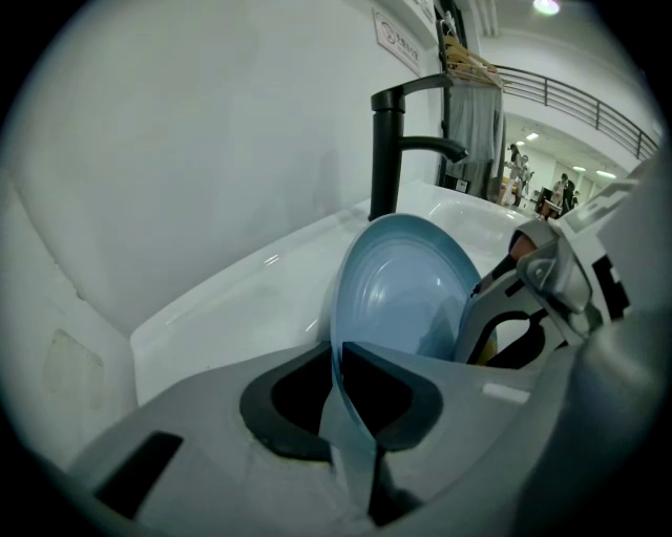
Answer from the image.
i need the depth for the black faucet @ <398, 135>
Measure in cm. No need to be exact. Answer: 16 centimetres.
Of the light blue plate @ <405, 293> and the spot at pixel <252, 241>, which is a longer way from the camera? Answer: The spot at pixel <252, 241>.
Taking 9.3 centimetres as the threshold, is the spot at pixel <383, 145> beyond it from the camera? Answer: Yes.
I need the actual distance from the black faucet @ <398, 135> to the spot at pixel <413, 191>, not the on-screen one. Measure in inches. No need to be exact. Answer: 10 inches.
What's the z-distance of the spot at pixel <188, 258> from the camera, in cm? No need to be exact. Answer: 14 centimetres.
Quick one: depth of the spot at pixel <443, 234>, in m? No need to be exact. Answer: 0.17 metres.
